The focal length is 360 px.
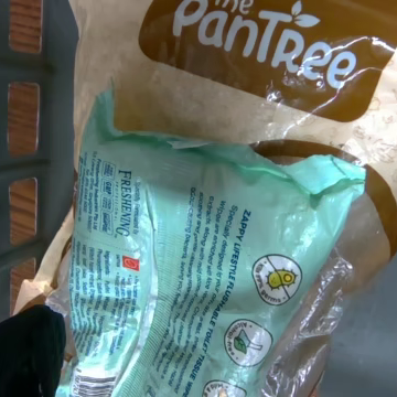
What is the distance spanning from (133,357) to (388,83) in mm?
108

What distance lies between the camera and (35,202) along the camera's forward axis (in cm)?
14.9

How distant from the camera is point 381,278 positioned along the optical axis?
0.132m

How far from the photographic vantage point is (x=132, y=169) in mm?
95

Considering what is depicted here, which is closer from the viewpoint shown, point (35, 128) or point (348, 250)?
point (348, 250)

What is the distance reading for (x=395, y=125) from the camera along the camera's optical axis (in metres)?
0.094

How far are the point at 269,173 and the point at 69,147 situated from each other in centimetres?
9.5

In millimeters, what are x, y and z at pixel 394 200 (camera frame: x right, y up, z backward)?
(57, -1, -100)

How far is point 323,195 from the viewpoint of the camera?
3.22 inches

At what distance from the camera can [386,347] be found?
0.457 ft

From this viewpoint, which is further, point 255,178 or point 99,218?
point 99,218

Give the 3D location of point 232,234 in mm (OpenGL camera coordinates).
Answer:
(8, -9, -86)

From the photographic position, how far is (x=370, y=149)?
9.5 centimetres

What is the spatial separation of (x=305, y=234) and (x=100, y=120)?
0.208ft

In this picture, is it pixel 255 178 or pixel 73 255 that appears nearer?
pixel 255 178

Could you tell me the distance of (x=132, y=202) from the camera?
0.097 meters
